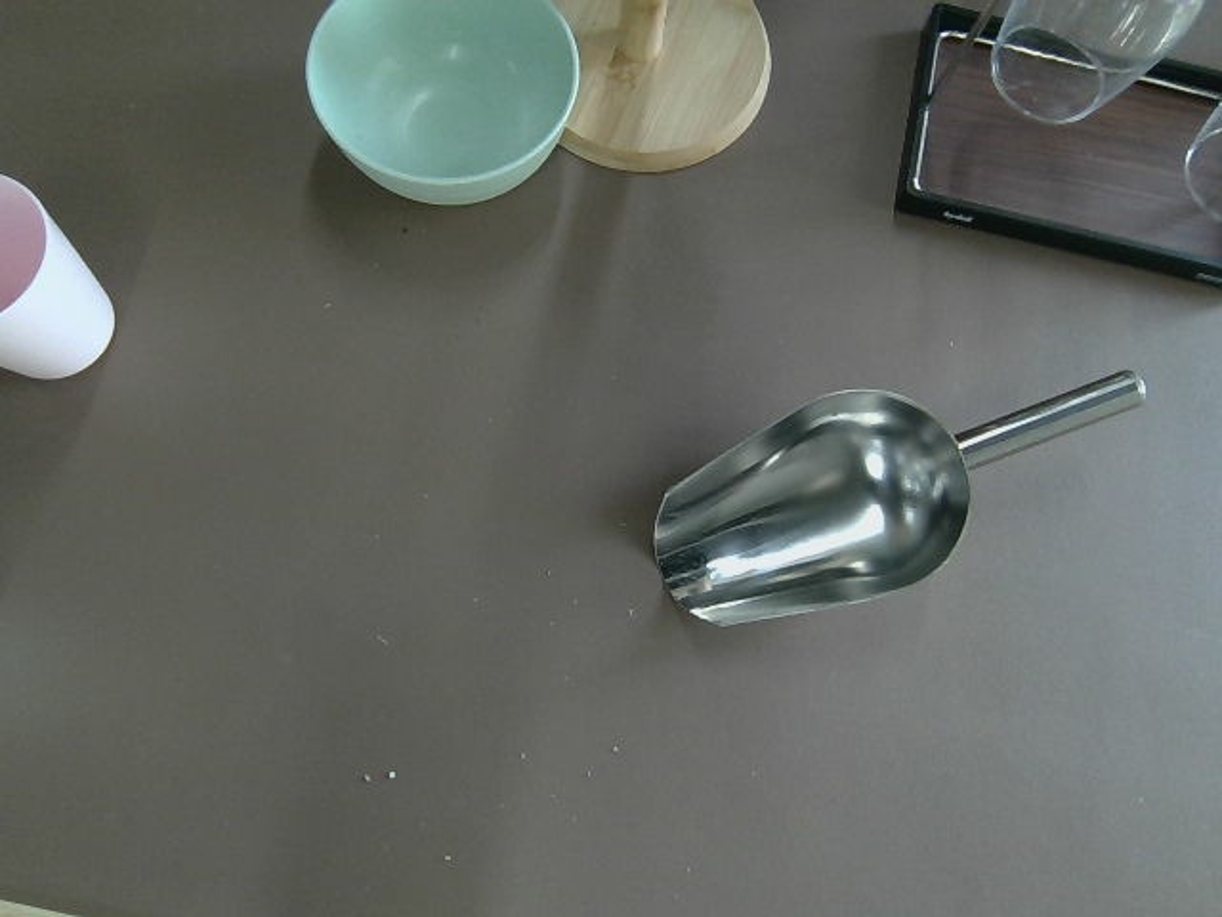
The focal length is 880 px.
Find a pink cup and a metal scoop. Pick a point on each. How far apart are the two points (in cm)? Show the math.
Pink cup: pixel (58, 316), depth ≈ 39.7 cm
Metal scoop: pixel (833, 507), depth ≈ 42.3 cm
Difference across the image ≈ 36.6 cm
Depth difference = 42.3 − 39.7 = 2.6 cm
Straight-line distance = √(difference across the image² + depth difference²) = √(36.6² + 2.6²) = 36.7 cm
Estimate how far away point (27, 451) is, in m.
0.432
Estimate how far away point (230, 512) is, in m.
0.431
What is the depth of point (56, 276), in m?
0.386
